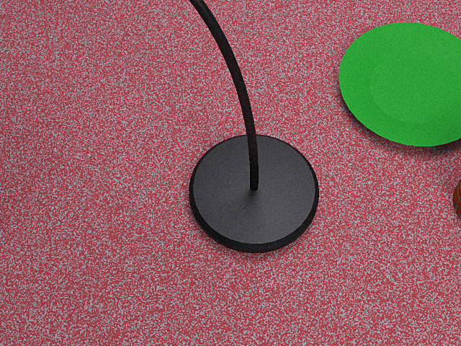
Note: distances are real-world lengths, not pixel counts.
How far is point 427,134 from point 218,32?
0.331 metres

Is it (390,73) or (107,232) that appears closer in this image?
(107,232)

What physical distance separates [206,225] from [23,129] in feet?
0.802

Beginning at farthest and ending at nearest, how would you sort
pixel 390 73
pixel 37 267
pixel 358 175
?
pixel 390 73 → pixel 358 175 → pixel 37 267

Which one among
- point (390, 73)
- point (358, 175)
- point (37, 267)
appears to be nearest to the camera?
point (37, 267)

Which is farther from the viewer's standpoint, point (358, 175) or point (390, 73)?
point (390, 73)

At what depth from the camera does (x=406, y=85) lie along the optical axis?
85.8 cm

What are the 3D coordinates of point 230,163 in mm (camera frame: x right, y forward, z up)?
(0, 791, 10)

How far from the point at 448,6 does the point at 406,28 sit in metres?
0.079

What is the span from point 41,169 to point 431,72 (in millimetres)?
461

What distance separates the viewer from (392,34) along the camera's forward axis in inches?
34.72

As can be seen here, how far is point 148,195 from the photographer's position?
0.793 meters

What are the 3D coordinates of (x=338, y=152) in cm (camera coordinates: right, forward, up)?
(12.0, 81.9, 2.3)

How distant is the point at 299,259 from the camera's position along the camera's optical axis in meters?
0.758

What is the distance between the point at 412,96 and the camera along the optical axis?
2.790ft

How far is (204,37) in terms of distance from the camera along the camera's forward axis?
89.6 cm

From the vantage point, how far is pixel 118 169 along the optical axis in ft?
2.650

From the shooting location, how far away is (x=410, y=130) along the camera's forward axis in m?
0.821

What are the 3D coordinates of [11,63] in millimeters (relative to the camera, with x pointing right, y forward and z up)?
(-260, 876, 131)

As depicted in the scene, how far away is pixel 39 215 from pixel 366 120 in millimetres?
370

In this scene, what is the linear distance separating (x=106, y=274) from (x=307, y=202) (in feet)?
0.720

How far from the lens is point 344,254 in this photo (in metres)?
0.761

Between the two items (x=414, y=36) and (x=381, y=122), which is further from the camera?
(x=414, y=36)
